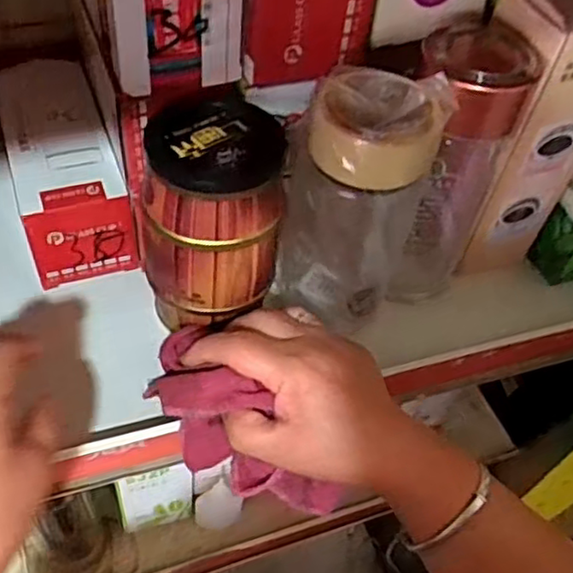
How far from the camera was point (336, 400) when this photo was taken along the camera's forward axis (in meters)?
0.342

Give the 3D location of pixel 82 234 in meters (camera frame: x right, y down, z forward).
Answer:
(-0.134, -0.034, 0.428)

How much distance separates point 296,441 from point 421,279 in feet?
0.634

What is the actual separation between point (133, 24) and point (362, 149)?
0.132 metres

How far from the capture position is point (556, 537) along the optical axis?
339mm

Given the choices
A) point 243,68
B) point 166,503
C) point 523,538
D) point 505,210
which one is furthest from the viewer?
point 166,503

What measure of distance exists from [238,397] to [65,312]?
15.4 centimetres

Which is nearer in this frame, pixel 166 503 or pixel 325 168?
pixel 325 168

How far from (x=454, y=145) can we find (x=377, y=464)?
0.188 m

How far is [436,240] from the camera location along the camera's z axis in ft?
1.520

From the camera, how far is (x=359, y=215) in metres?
0.370

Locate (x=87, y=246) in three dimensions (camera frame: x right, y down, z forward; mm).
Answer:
(-133, -27, 435)

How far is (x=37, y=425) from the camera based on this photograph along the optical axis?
300 millimetres

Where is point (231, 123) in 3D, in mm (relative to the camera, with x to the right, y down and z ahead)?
(-31, -89, 371)

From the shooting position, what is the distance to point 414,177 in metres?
0.362

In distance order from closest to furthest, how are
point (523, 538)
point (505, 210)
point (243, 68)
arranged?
1. point (523, 538)
2. point (243, 68)
3. point (505, 210)

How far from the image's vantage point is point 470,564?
0.345 metres

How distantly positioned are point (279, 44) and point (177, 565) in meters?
0.484

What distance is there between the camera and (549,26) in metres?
0.371

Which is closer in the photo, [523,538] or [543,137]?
[523,538]

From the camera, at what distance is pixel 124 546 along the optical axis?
0.618m

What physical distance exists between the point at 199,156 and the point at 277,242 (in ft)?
0.229
